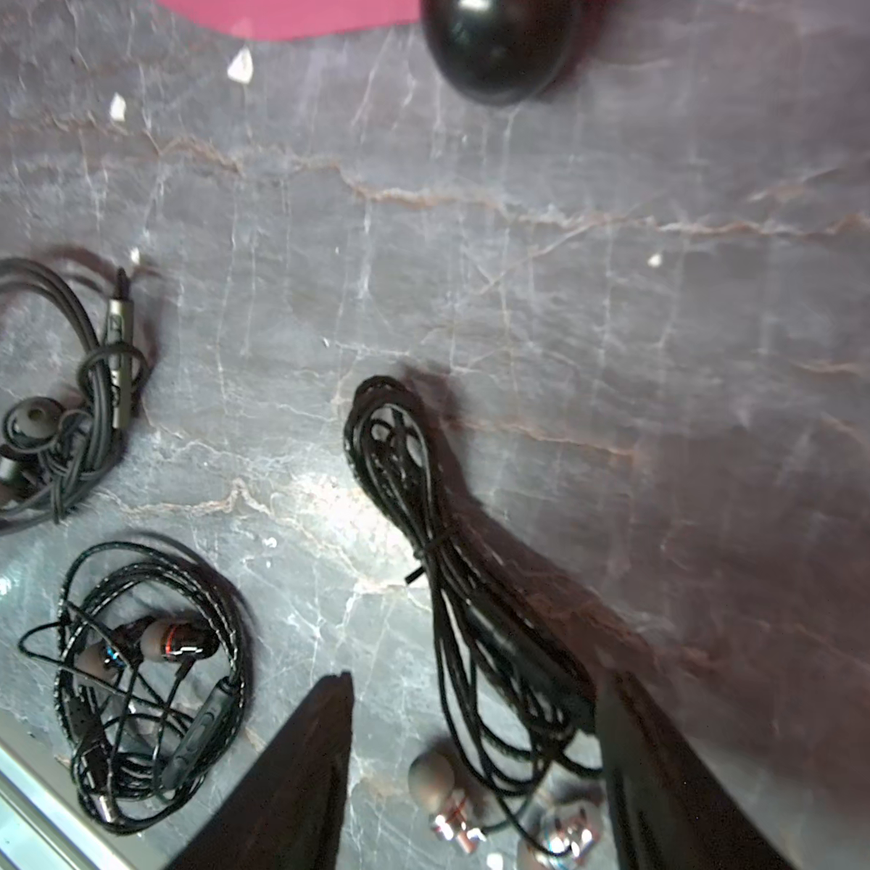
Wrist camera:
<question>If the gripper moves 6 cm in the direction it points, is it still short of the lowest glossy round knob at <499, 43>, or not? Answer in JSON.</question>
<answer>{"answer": false}</answer>
